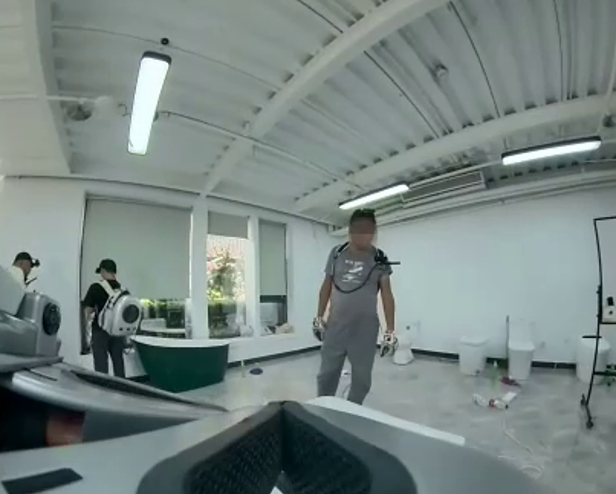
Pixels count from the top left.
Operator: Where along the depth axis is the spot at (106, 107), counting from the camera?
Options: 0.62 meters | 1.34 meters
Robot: 1.34 meters
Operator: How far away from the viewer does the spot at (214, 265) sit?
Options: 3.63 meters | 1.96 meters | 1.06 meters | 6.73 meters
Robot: 3.63 meters
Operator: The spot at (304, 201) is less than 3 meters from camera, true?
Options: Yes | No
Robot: No
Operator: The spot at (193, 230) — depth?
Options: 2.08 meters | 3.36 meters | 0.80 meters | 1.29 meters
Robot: 3.36 meters
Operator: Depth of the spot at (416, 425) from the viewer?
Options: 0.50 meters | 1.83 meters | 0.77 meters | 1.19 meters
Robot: 0.77 meters
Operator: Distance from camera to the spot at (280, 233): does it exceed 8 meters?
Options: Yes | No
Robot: No
